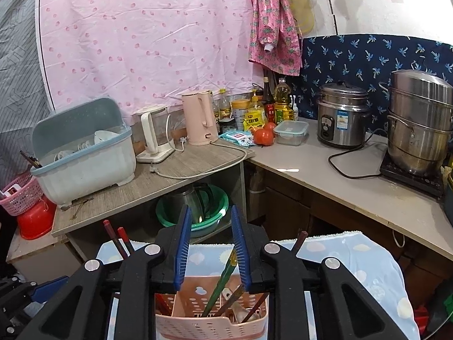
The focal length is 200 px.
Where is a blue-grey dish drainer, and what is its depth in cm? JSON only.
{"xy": [86, 154], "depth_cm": 55.3}
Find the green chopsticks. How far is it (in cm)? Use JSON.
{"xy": [224, 274], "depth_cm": 22.3}
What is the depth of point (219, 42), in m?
0.985
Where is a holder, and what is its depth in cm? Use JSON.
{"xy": [209, 323], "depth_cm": 19.0}
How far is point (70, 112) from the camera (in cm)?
60.4
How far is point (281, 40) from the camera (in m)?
0.943
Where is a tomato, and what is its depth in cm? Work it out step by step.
Pixel: (263, 136)
Endpoints: (253, 137), (273, 137)
Apparent size = 273 - 253 = 20 px
Real size ≈ 9.0 cm
Depth = focal length · real size / apparent size = 200 · 9.0 / 20 = 90.0 cm
